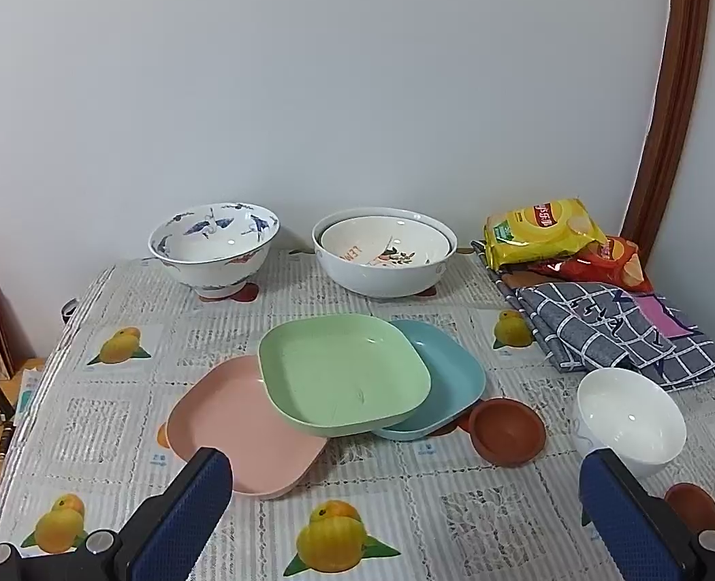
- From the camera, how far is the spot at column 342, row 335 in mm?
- approximately 417 mm
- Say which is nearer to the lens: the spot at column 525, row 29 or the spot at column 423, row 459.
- the spot at column 423, row 459
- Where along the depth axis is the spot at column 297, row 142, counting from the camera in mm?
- approximately 592 mm
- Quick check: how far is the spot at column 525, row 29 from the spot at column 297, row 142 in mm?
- approximately 396 mm
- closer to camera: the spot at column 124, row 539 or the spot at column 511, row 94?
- the spot at column 124, row 539
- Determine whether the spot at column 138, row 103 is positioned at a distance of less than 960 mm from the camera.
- yes
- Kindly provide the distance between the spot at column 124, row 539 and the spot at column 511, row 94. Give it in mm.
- approximately 695 mm
